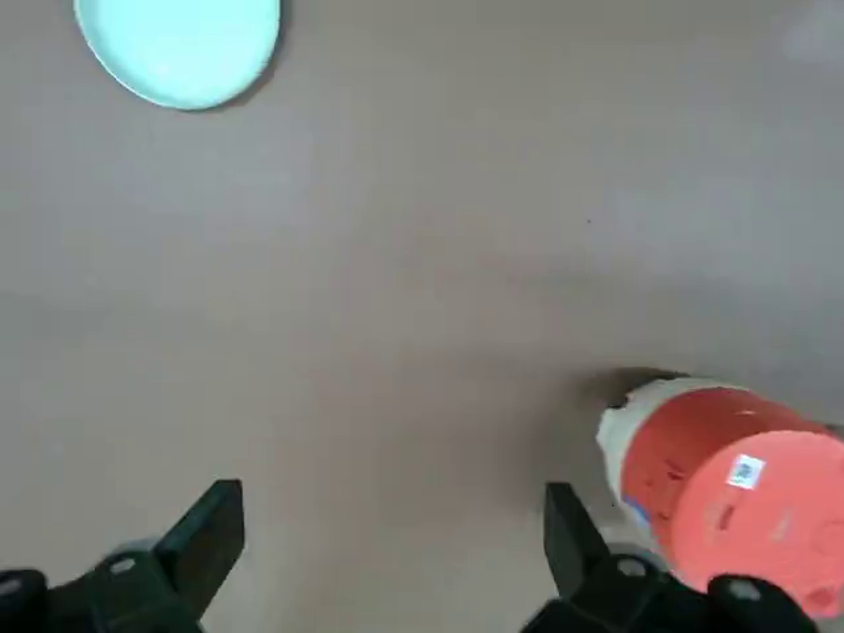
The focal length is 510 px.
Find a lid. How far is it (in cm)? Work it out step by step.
Position in the image: (182, 53)
Opposite edges: (95, 54), (271, 54)
Size in pixels = 271 - 95 = 176 px
Real size: about 16.8 cm
Depth = focal length * real size / size in pixels = 510 * 16.8 / 176 = 48.7 cm
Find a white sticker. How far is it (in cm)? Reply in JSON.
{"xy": [745, 471], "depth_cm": 40.6}
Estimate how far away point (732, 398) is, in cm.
46.5
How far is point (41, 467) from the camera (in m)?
0.58
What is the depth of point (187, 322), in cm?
55.5
